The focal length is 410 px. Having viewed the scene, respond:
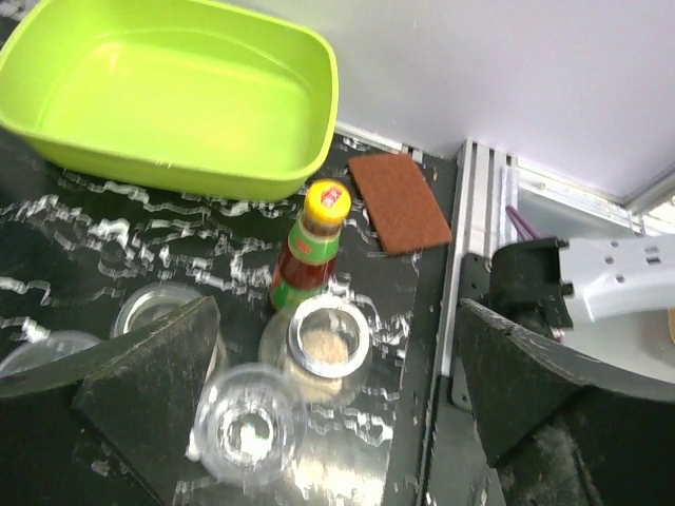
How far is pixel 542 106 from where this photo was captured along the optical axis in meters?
0.58

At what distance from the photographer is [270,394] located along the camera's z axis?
357mm

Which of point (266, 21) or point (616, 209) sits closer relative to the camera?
point (266, 21)

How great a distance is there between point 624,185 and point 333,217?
58.8 centimetres

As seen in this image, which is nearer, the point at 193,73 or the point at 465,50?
the point at 465,50

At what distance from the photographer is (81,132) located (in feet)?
1.62

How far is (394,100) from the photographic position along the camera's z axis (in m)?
0.63

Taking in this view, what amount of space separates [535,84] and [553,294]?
1.152ft

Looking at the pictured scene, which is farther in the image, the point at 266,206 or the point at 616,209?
the point at 616,209

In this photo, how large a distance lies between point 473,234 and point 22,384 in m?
0.55

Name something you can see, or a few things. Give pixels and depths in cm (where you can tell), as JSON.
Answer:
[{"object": "lime-green tray", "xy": [190, 174], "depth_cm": 42.8}, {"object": "red sauce bottle", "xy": [314, 238], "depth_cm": 31.6}, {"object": "small clear glass", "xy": [249, 427]}]

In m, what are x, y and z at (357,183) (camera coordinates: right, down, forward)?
(0.024, -0.097, 0.549)

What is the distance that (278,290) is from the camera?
393 millimetres

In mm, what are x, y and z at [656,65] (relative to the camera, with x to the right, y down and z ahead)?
(391, -235, 501)

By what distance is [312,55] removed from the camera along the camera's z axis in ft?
1.89

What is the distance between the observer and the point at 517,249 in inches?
15.48

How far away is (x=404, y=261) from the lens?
0.52m

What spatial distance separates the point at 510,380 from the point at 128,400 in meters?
0.09
